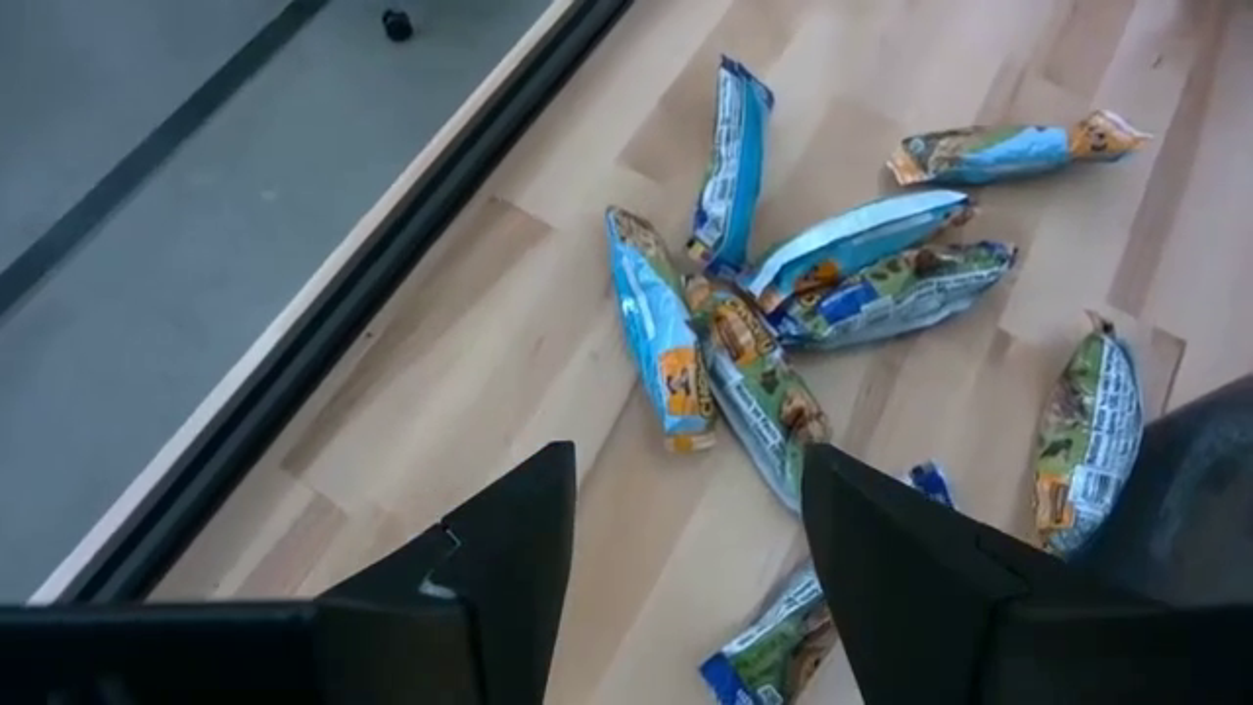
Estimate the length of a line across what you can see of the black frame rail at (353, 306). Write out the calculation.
Real span ≈ 2.4 cm
Endpoints: (329, 285), (369, 320)
Span in pixels = √((369 - 329)² + (320 - 285)²) = 53 px
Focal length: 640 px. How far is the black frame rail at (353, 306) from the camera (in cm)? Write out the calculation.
Depth = focal length · real span / span in pixels = 640 · 2.4 / 53 = 29.0 cm
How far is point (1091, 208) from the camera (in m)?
0.35
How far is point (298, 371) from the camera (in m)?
0.29
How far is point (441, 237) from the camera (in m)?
0.33
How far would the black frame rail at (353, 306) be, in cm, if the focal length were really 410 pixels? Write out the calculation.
Depth = focal length · real span / span in pixels = 410 · 2.4 / 53 = 18.6 cm
